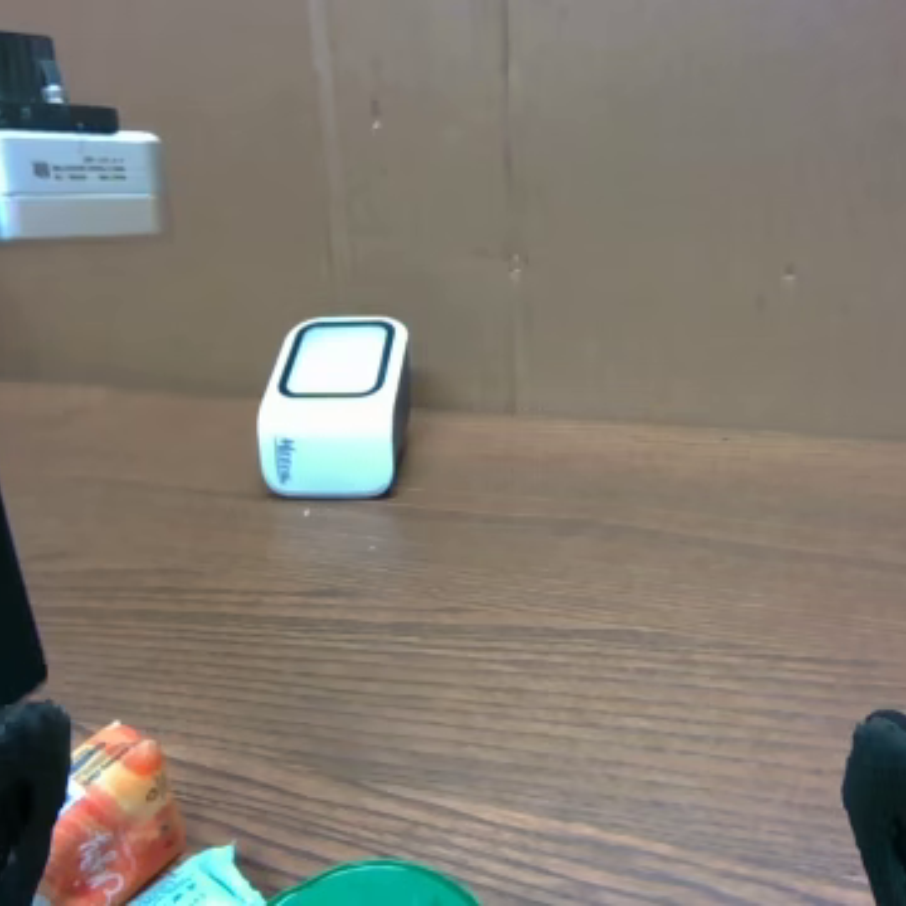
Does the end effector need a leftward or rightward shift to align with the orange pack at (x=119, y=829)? left
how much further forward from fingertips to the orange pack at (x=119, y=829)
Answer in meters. 0.121 m
